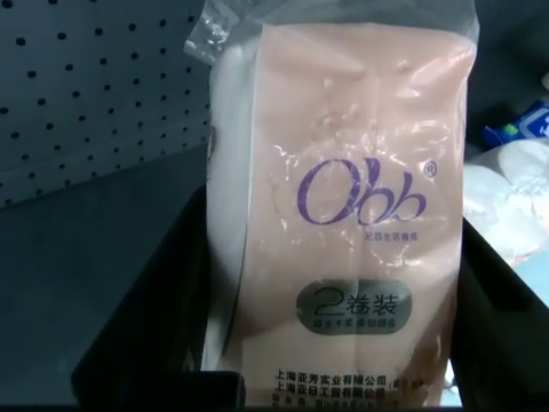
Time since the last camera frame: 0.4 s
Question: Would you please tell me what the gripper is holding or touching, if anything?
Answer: It appears to be holding a plastic-wrapped pack with a pale pink label.

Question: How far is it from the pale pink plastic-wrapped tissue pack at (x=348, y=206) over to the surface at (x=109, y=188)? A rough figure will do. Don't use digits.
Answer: Three hundred sixty-seven millimetres

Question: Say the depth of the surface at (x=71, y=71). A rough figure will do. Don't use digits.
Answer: Two hundred ninety-nine millimetres

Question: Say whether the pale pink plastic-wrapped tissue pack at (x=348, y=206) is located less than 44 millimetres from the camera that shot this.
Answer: No

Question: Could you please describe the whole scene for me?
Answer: A plastic-wrapped package with a pale pink label and purple lettering fills the middle of the view, with dark gripper parts around it. Behind it on the left is a grey panel dotted with small dark holes above a dark surface. On the right, some white, plastic-looking items and a small blue package are partly in view.

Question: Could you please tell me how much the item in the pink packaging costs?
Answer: Sorry, the photo can't show its price.

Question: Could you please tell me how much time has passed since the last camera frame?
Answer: 0.4 s

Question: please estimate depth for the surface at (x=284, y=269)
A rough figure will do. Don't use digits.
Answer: Eighty-seven millimetres

